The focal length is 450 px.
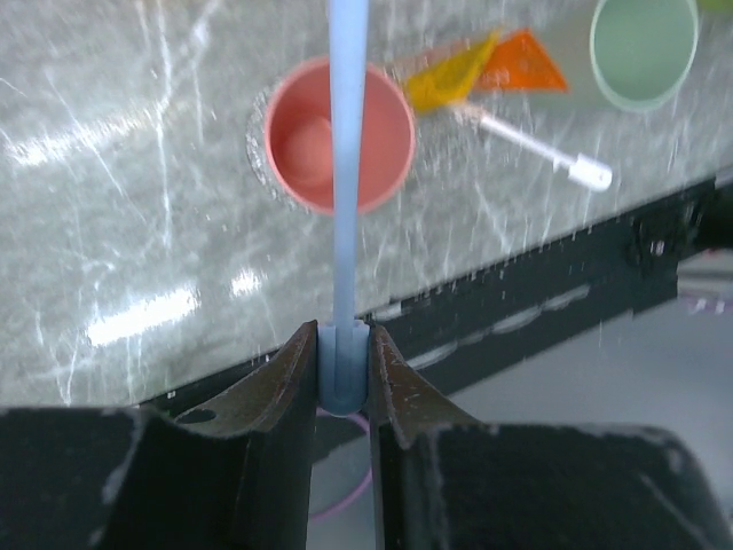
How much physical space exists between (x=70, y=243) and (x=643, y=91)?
1.466ft

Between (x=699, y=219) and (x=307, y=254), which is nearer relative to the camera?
(x=307, y=254)

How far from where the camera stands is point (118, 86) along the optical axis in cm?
33.1

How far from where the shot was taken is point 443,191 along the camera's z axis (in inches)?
16.55

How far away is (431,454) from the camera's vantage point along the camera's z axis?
0.032 meters

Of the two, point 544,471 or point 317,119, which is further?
point 317,119

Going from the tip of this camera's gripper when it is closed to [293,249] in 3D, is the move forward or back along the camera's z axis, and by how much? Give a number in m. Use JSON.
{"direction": "forward", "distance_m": 0.245}

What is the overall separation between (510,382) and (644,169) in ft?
0.888

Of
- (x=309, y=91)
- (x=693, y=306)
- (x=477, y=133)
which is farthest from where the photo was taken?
(x=693, y=306)

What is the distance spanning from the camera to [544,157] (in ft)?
1.447

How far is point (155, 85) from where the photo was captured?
1.106ft

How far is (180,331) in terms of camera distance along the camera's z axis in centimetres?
38.3

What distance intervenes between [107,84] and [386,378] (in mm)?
347

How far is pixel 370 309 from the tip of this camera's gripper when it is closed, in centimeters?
27.8

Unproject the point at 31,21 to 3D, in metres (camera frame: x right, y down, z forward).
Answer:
(-0.231, -0.178, 0.308)

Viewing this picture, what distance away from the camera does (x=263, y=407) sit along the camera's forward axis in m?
0.078

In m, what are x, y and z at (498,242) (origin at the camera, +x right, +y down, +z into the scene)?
(0.134, -0.036, 0.448)

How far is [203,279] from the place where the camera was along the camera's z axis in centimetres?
37.9

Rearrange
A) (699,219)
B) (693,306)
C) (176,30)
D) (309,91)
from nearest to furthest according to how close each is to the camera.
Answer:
1. (309,91)
2. (176,30)
3. (699,219)
4. (693,306)

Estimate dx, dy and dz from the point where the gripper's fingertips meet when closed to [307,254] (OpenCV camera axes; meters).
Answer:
(-0.045, -0.038, 0.249)

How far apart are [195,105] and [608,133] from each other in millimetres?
397

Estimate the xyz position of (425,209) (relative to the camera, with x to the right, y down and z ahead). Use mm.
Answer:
(56, -64, 419)

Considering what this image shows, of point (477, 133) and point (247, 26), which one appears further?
point (477, 133)

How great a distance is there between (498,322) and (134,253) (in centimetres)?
34.9

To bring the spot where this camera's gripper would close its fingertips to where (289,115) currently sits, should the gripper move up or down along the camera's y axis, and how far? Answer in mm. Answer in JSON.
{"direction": "up", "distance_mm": 125}

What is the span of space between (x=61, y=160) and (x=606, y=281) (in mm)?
526

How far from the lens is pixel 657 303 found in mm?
519
